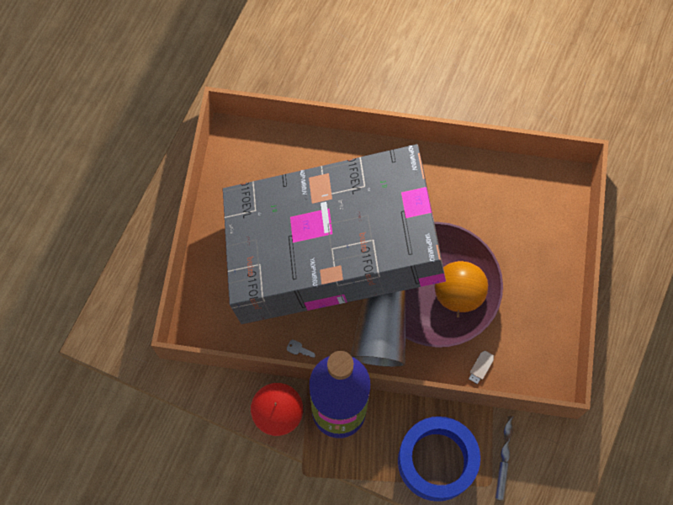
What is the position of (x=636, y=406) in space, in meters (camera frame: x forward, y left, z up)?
(2.239, -0.636, -0.328)

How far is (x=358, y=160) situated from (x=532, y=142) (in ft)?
0.910

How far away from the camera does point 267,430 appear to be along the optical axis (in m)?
1.434

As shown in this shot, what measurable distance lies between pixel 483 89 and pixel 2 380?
4.058ft

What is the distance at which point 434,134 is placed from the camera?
1.595m

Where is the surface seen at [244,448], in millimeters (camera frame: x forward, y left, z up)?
(2209, 193, -409)

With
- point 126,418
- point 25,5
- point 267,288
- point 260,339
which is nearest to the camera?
point 267,288

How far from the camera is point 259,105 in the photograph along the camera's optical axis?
1590mm

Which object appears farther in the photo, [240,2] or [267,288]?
[240,2]

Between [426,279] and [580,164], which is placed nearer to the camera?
[426,279]

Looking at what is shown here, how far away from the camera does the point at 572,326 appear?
152.8 cm

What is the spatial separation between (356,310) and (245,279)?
19.8cm

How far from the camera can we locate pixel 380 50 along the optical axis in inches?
66.00

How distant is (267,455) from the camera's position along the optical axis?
2204mm

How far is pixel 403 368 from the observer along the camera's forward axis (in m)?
1.507

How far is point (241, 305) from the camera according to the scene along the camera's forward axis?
1404 mm

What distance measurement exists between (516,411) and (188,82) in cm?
131.9
